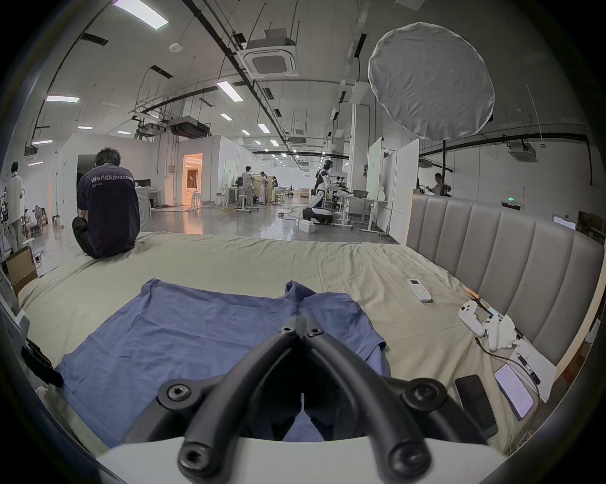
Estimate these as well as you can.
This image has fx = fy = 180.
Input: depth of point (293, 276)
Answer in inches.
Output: 24.3 in
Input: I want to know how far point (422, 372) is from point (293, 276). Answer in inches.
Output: 19.0 in
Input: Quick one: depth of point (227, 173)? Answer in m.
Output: 6.778 m
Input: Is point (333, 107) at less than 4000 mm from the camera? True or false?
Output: false
